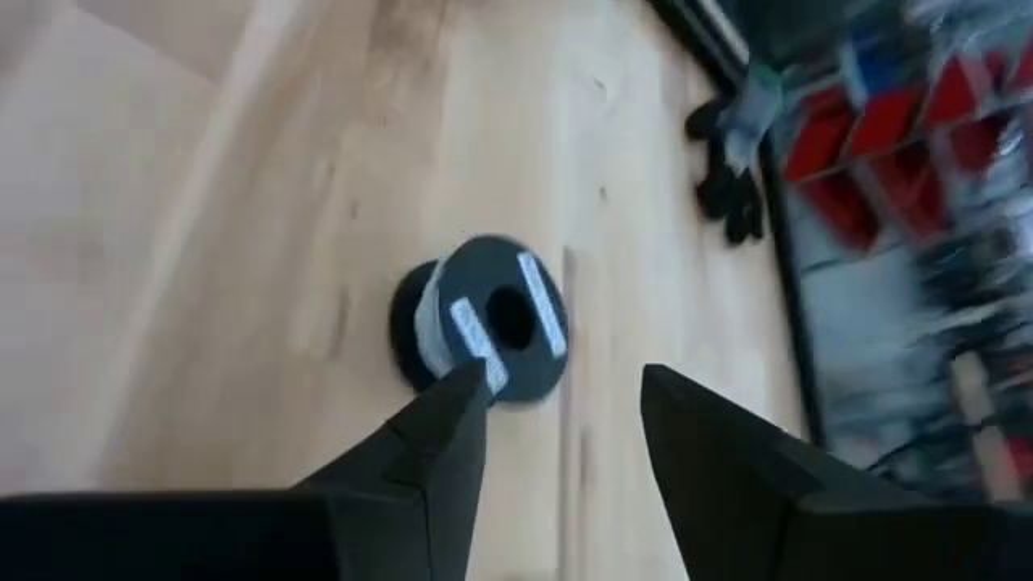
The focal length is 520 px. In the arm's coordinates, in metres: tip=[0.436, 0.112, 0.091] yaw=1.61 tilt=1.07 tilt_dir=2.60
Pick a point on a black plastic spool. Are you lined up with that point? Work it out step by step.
Black plastic spool: pixel (481, 276)
Going straight down, the gripper lands at: (330, 445)
Offset right in the image: about 0.030 m
Offset up in the image: about 0.061 m
Image right, in the arm's axes = (cos(yaw), sin(yaw)) = (cos(1.61), sin(1.61)) = (-0.039, 0.999)
Image up, in the arm's axes = (-sin(yaw), cos(yaw)) = (-0.999, -0.039)
Move = offset right * image right + offset up * image up = 0.030 * (-0.039, 0.999) + 0.061 * (-0.999, -0.039) = (-0.062, 0.028) m
Goal = tip + move = (0.436, 0.112) + (-0.062, 0.028) = (0.374, 0.140) m
Length of the move = sqrt((-0.062)^2 + 0.028^2) = 0.068 m
Lined up (within 0.02 m)? 0.068 >= 0.02, so no
